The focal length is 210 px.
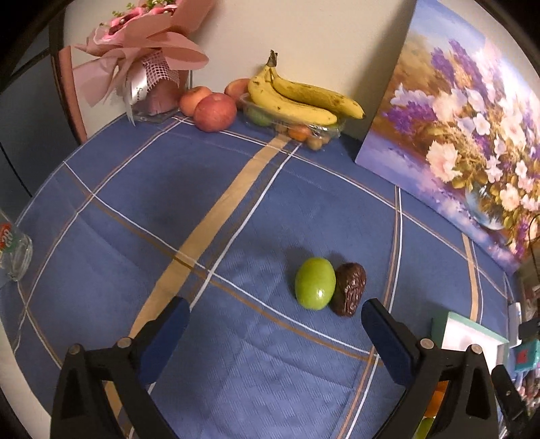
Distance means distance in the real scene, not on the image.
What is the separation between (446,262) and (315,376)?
284mm

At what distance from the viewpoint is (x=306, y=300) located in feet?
0.603

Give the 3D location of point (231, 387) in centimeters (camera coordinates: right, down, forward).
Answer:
(-3.8, 13.6, 15.0)

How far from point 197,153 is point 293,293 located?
250 mm

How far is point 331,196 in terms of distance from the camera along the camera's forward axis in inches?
11.12

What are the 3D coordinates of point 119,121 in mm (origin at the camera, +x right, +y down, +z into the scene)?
(-366, -278, 334)

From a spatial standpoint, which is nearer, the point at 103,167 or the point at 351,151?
the point at 103,167

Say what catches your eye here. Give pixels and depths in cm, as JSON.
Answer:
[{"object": "green fruit", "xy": [316, 284], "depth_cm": 18.3}, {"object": "blue checked bench", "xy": [236, 209], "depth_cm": 24.7}, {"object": "dark wrinkled fruit", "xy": [349, 289], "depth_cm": 19.1}]

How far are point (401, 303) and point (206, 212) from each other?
266 mm

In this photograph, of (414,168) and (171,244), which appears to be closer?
(171,244)

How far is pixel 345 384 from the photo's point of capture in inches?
6.40

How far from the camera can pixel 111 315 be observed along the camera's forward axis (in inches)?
6.21

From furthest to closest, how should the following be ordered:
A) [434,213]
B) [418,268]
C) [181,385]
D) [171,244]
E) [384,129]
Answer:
1. [434,213]
2. [384,129]
3. [418,268]
4. [171,244]
5. [181,385]

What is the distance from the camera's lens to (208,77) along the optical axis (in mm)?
369

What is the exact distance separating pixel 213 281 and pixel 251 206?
104mm

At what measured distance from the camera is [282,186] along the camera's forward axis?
0.276 m

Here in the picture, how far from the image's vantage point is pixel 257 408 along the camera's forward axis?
0.142 m

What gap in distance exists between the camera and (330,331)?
0.626ft
